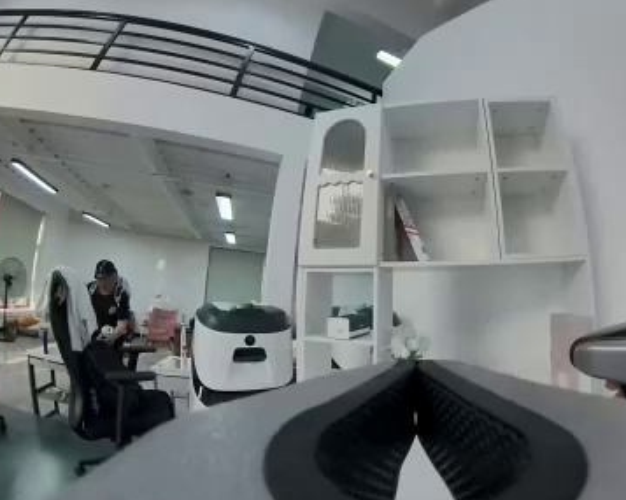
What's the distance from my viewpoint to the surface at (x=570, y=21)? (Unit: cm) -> Roughly 55.5 centimeters from the viewpoint.
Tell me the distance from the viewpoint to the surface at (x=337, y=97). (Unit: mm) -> About 2859 millimeters from the camera.
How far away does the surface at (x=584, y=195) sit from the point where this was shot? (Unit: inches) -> Roughly 22.0 inches from the viewpoint.
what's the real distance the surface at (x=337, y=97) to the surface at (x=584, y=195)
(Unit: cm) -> Close to 288.4 centimeters.
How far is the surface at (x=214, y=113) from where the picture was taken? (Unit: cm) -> The depth is 225.6 centimeters.
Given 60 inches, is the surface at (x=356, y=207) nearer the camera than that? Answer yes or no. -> yes
